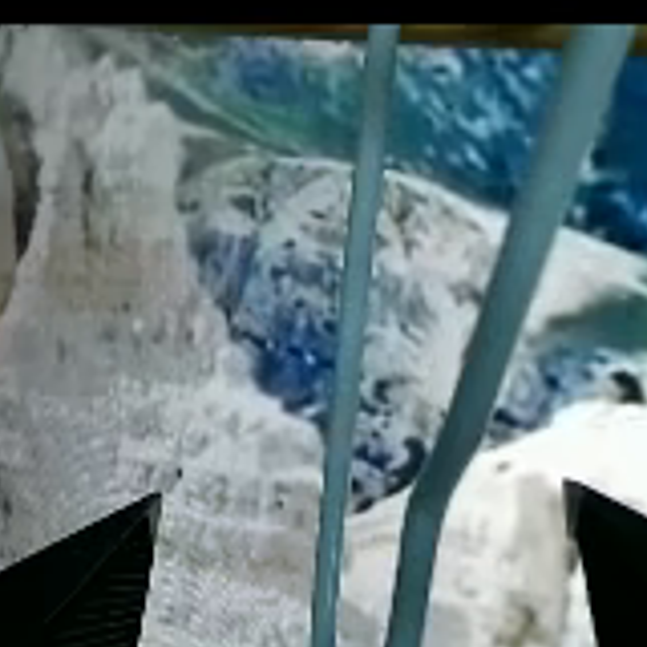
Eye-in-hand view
Next: point (x=479, y=547) or point (x=232, y=640), which is closer to the camera?
=> Point (x=479, y=547)
Quick one: point (x=2, y=131) nearer the lens than point (x=467, y=212)? (Y/N)
=> N
Say the depth of point (x=398, y=361). Use centimetres. Round it.
=> Approx. 22 cm
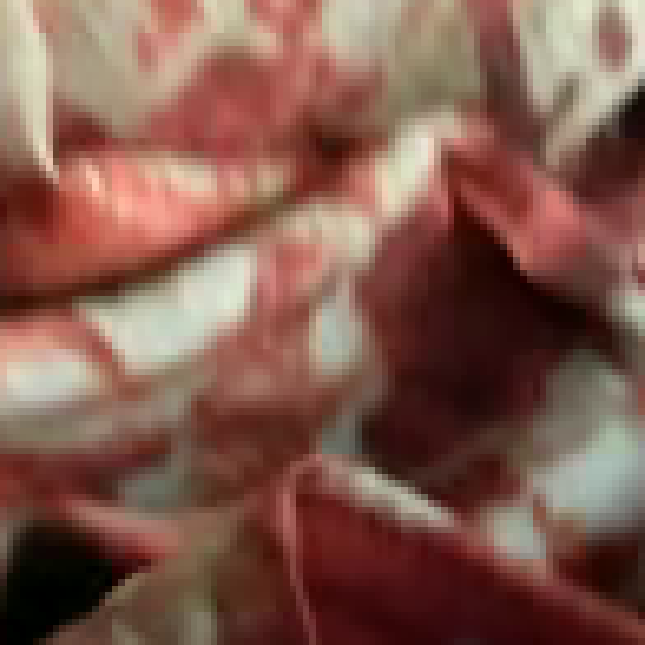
Next: point (x=75, y=213) or point (x=602, y=187), which is closer to the camera?
=> Point (x=75, y=213)
Quick one: point (x=589, y=3) nearer the lens than point (x=115, y=523)? (Y/N)
=> N
Say the depth of point (x=536, y=9). Use centimetres. Round it.
=> Approx. 24 cm
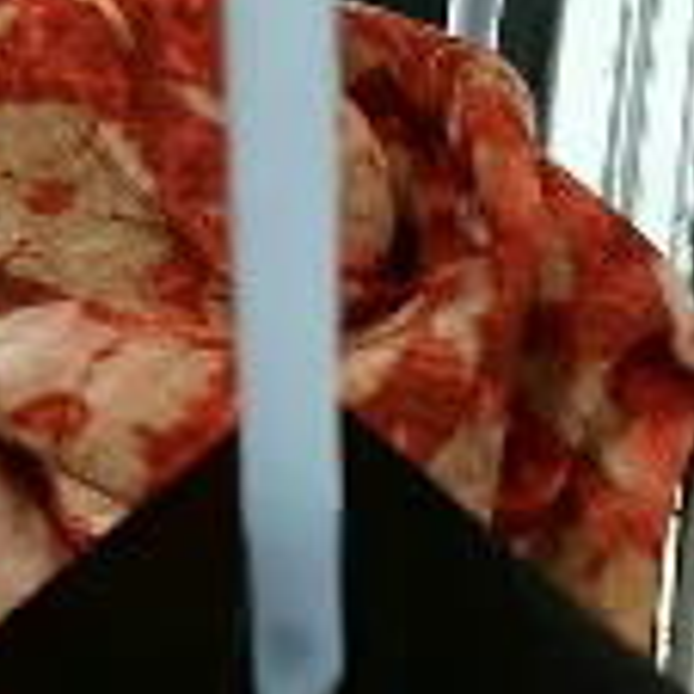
Next: point (x=537, y=359) or point (x=70, y=598), which is closer to the camera?
=> Point (x=70, y=598)
Quick one: point (x=15, y=340) nearer the lens than point (x=604, y=647)? (Y/N)
=> N
Say the depth of point (x=445, y=230). Use centimetres. Round it.
=> Approx. 28 cm
